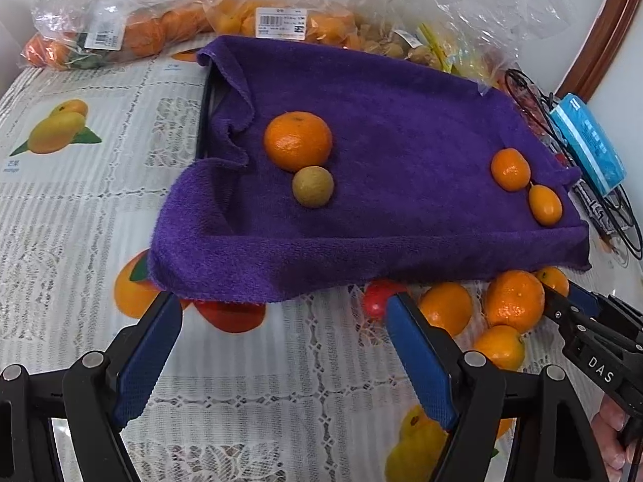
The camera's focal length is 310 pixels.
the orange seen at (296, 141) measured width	4 cm
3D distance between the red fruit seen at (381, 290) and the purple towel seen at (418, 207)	8 cm
